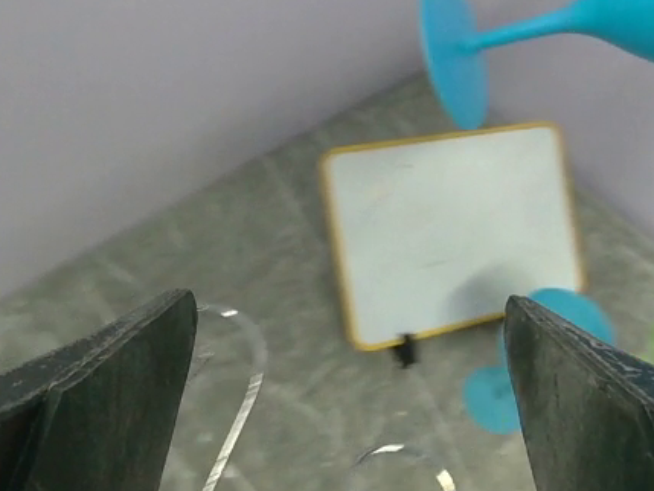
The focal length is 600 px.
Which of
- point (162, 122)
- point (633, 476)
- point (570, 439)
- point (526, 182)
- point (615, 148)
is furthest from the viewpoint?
point (615, 148)

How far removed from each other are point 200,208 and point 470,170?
1.049 feet

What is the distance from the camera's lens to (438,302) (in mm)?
641

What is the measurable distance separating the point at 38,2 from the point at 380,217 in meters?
0.36

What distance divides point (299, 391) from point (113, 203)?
28.1cm

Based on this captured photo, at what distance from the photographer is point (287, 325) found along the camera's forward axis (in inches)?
25.56

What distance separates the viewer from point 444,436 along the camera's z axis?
60.3 cm

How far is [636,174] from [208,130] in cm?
58.0

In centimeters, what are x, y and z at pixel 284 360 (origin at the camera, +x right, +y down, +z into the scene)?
(-4.4, 11.9, 62.6)

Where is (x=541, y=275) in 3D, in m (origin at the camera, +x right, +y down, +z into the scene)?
(0.250, 0.034, 0.683)

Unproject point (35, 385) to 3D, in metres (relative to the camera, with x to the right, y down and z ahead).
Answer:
(-0.043, 0.021, 0.090)

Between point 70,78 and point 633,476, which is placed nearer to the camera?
point 633,476

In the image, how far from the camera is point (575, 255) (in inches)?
27.46

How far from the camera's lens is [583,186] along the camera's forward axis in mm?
880

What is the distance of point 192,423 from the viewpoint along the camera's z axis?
1.897 feet

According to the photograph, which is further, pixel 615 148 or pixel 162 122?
pixel 615 148

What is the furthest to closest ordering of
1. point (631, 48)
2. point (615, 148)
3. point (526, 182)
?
point (615, 148) > point (526, 182) > point (631, 48)

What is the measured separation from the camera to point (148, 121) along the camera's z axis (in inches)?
23.56

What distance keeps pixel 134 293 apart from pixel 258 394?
0.17 metres

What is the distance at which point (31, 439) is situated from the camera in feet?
0.26

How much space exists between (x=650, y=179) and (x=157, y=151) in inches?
25.29

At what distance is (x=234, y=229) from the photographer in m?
0.71
